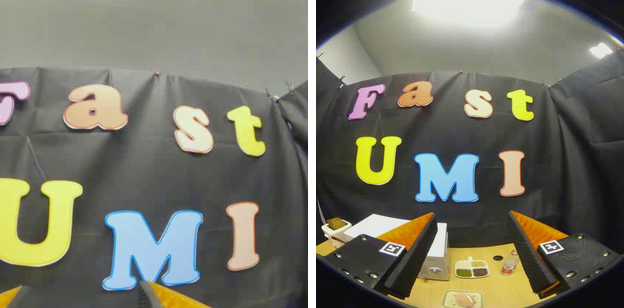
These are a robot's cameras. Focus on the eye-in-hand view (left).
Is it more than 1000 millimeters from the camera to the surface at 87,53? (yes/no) Yes
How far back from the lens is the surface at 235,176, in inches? About 38.8 inches
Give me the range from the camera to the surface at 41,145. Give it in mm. About 777 millimeters
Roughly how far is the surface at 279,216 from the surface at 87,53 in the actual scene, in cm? About 238.2 centimeters
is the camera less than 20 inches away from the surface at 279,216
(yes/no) No
